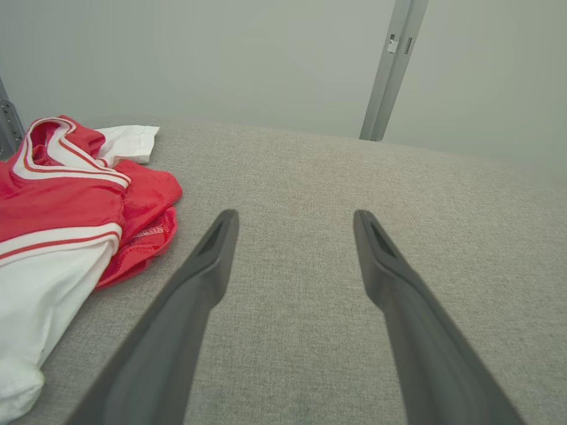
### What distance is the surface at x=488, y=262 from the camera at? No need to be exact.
25 cm

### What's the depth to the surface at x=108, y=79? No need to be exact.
64 cm

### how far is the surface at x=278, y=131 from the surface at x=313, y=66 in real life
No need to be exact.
29 cm

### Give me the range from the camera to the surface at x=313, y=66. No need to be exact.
62 cm

